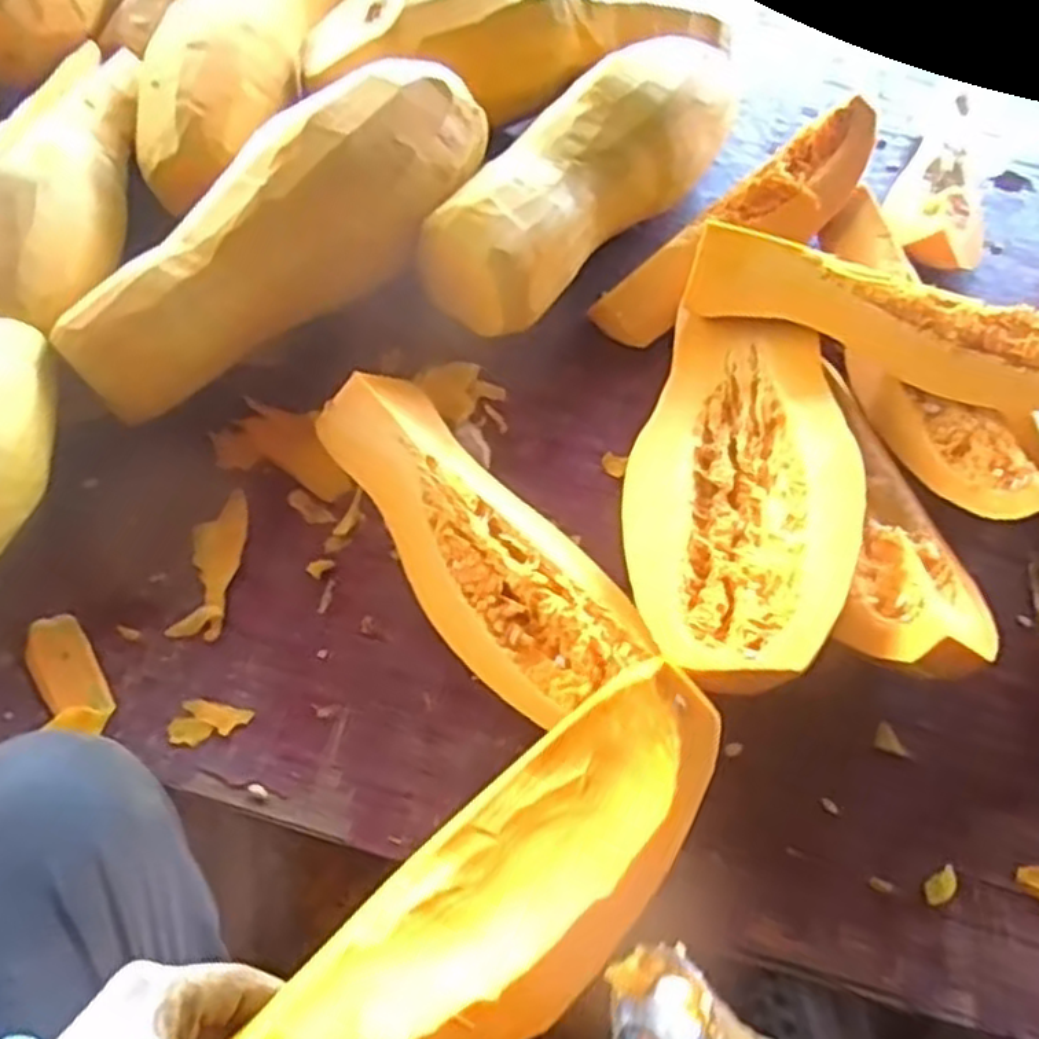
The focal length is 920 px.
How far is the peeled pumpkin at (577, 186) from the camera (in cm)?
73.7
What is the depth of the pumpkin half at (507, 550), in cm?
61.0
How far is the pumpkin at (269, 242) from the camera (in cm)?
67.9
